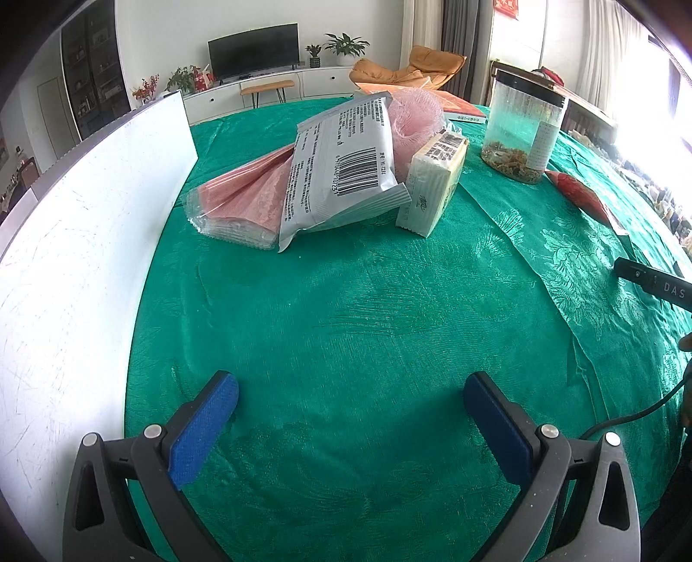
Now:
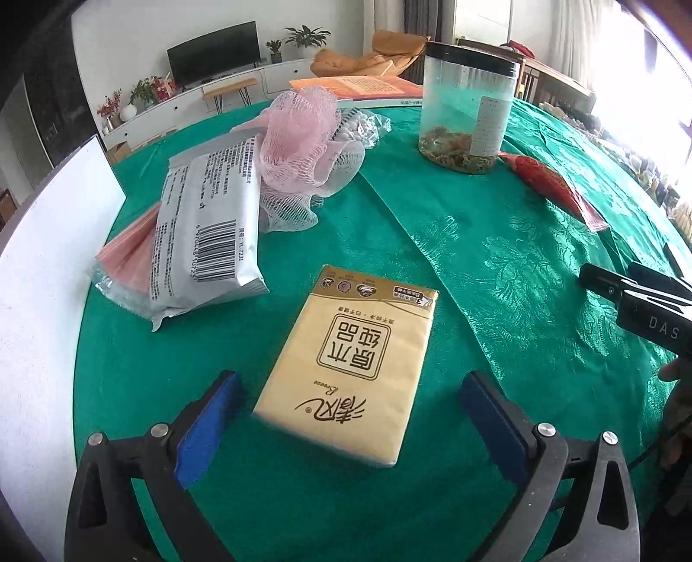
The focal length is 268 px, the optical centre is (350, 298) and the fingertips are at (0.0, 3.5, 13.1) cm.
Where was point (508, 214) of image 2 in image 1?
[555, 215]
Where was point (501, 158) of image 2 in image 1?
[546, 174]
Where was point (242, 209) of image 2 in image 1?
[381, 140]
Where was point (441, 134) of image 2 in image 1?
[499, 148]
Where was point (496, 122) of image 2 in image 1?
[547, 143]
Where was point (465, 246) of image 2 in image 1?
[529, 232]
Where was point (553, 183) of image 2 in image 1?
[588, 196]
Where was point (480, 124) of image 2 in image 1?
[536, 143]
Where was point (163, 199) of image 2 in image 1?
[297, 146]
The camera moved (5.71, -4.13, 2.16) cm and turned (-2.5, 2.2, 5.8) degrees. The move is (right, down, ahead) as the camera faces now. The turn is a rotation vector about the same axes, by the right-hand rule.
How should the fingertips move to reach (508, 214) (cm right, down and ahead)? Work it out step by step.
Same point in image 1: (555, 215)
Lens distortion: too large to triangulate
Depth: about 17.0 cm
Right of the camera: about 12.0 cm
Down from the camera: about -6.4 cm
Offset = (right, down, depth) - fingertips = (12.0, -6.4, 17.0) - (0.0, 3.5, 13.1) = (12.0, -9.9, 3.9) cm
Between the fingers? no
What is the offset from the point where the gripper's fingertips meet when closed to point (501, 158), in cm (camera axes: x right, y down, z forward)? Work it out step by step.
Same point in image 1: (546, 174)
Lens distortion: too large to triangulate
Depth: about 21.0 cm
Right of the camera: about 15.2 cm
Down from the camera: about -14.1 cm
Offset = (right, down, depth) - fingertips = (15.2, -14.1, 21.0) - (0.0, 3.5, 13.1) = (15.2, -17.6, 7.9) cm
Between the fingers? no
